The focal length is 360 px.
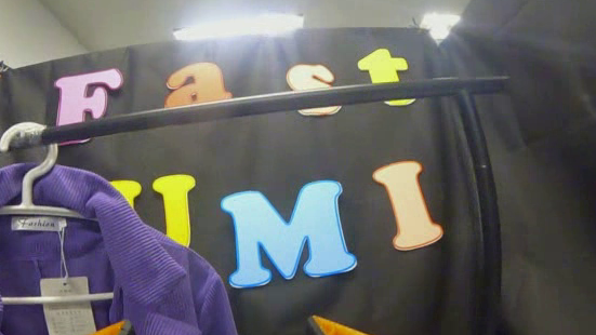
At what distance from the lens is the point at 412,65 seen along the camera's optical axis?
3.950 ft

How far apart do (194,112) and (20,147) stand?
17.8cm

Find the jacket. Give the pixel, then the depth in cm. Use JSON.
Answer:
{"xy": [130, 309], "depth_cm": 25.3}

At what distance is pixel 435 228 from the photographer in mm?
938

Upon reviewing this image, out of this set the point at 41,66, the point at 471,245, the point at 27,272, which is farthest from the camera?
the point at 41,66

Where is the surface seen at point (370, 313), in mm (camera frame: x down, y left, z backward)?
(439, -214, -850)

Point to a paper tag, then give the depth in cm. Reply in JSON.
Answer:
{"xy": [66, 309], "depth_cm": 24.5}

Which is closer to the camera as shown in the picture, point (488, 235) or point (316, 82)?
point (488, 235)

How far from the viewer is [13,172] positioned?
231 mm

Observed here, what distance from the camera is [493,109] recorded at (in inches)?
35.21

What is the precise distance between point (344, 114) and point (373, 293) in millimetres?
614

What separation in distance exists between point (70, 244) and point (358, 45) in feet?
4.024

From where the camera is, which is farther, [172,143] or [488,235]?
[172,143]

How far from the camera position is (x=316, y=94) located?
26.8cm

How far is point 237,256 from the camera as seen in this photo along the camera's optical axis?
35.13 inches

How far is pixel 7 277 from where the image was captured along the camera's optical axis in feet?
0.714

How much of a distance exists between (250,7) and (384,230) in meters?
2.426

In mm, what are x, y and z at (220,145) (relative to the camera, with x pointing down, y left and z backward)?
(-76, 233, -1026)

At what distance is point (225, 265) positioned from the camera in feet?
2.892
